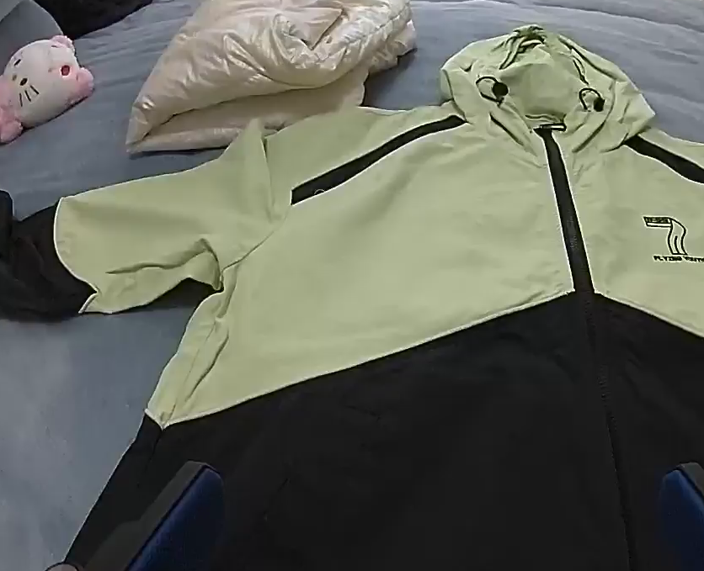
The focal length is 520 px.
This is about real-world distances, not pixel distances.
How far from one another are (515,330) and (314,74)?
0.317 meters

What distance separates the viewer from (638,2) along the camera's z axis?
2.771ft

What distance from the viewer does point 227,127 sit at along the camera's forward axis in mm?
534

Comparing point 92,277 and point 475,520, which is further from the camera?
point 92,277

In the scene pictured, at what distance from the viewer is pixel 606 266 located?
356mm

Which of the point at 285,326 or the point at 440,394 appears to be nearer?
the point at 440,394

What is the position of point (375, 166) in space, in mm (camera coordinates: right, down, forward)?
(19, -107, 460)

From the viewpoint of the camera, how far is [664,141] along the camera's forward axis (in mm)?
471

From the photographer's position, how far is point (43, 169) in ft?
1.934

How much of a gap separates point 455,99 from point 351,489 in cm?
41.9

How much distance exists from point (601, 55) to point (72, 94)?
81.4cm

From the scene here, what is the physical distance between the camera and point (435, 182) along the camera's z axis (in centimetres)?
44.0

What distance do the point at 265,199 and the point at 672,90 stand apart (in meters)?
0.553

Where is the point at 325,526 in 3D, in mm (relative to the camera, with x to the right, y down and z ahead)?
(-16, 116, 232)

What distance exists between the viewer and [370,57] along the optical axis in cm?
54.1

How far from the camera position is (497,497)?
233 millimetres

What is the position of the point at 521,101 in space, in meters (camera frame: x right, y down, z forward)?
(0.181, -0.208, 0.525)

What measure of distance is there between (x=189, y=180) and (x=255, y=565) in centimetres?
38.1

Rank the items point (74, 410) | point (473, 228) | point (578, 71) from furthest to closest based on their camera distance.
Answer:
point (578, 71) → point (473, 228) → point (74, 410)

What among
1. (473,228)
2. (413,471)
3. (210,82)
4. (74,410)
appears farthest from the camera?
(210,82)

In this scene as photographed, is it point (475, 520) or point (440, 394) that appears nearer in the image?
point (475, 520)

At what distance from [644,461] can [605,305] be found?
0.403 feet

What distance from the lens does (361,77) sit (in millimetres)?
532
